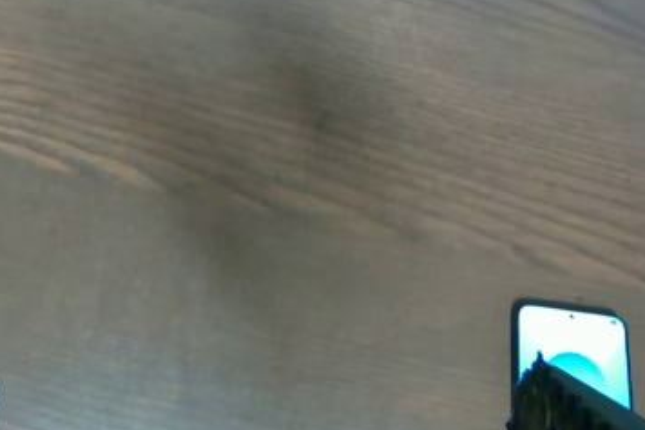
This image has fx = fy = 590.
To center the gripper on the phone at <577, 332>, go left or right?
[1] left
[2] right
2
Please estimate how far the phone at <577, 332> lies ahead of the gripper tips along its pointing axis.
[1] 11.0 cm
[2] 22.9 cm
2
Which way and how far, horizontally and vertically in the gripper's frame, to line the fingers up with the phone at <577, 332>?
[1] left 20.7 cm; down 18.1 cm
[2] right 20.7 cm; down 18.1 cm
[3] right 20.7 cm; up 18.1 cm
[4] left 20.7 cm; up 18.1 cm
2
